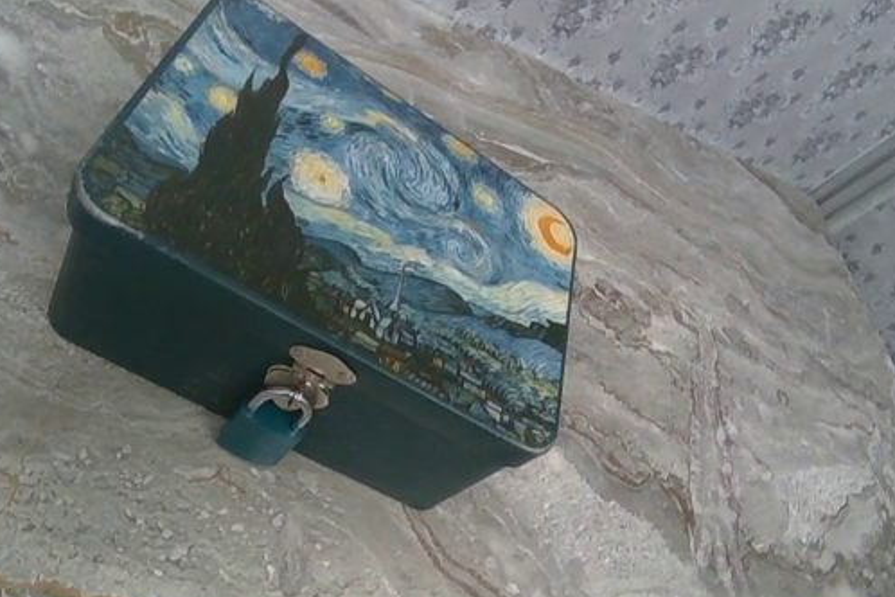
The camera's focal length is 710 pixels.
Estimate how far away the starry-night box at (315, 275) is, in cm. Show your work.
True span ≈ 17.4 cm
Endpoints: (106, 129), (554, 442)
Span in pixels = √((554 − 106)² + (442 − 129)²) = 547 px
Depth = focal length × true span ÷ span in pixels = 710 × 17.4 ÷ 547 = 22.6 cm
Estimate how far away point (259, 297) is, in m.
0.208
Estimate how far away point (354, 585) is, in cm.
26.7
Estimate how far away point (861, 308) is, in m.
0.687
